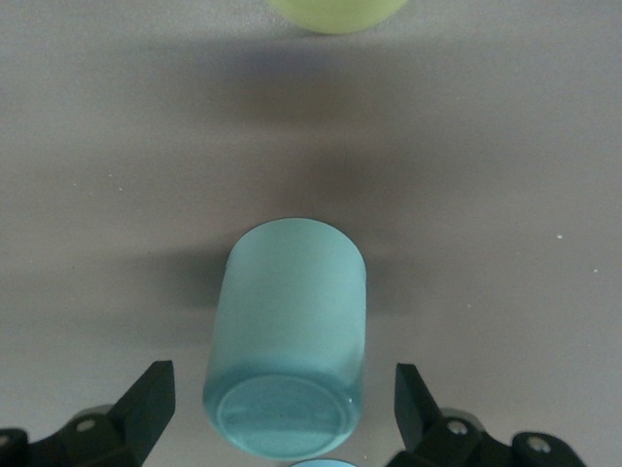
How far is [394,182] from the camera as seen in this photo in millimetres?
176

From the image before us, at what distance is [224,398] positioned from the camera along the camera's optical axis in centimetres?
12.4

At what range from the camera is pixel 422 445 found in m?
0.10

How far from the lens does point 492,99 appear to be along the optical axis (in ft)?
0.52

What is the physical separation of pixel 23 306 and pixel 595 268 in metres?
0.31

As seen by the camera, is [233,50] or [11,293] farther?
[11,293]

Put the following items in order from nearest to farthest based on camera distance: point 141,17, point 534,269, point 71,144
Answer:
point 141,17, point 71,144, point 534,269

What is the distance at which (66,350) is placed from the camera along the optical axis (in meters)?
0.23

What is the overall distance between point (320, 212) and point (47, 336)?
0.592 feet

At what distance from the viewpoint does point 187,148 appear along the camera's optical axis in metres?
0.17

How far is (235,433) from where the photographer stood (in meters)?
0.13

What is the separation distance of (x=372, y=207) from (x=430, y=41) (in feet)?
0.24

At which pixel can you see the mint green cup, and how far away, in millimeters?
[289,321], 130 millimeters

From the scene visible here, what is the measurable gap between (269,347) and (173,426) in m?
0.19

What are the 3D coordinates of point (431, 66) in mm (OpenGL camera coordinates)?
(48, 69, -152)

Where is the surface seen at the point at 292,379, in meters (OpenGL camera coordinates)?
(-0.007, -0.046, -0.119)

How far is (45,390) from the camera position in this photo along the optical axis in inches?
9.57

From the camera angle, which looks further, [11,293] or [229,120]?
[11,293]
